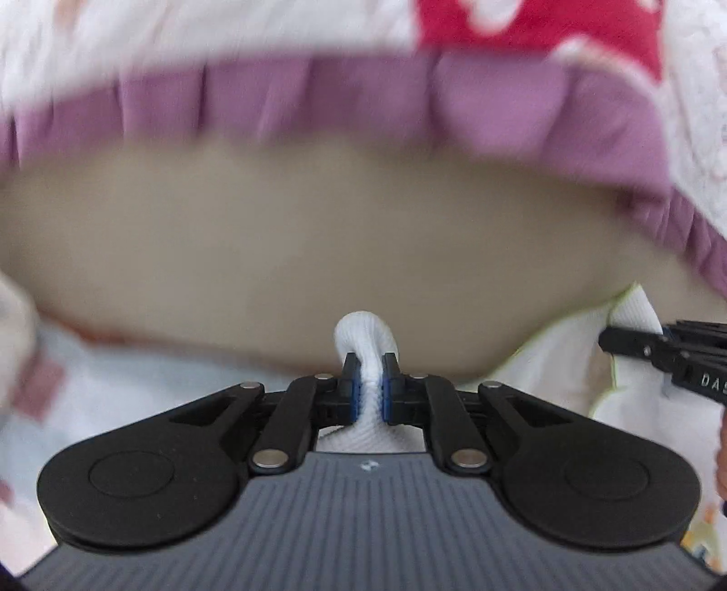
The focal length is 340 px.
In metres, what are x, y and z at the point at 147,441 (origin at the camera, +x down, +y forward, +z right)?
(0.033, 0.061, -0.050)

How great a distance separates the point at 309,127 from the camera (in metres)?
0.164

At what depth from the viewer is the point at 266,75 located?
0.473 feet

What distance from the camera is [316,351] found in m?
0.252

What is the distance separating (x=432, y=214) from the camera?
197mm

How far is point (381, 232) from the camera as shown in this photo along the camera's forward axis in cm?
20.3

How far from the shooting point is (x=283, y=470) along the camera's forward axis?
0.199 ft

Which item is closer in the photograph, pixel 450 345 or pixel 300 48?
pixel 300 48

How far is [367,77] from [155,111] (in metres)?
0.124

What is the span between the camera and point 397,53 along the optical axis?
139mm

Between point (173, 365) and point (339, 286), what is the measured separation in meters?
0.155

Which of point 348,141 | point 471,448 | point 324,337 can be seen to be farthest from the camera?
point 324,337

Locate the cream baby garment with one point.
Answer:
(568, 364)

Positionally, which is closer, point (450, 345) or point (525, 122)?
point (525, 122)

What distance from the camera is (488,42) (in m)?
0.127

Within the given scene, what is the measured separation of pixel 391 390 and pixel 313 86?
150mm

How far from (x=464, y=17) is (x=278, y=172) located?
0.446ft

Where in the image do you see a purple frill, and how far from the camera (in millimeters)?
(364,100), 155 millimeters

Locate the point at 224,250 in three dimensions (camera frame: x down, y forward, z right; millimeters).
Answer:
(-31, 206, -92)

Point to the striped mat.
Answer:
(37, 387)
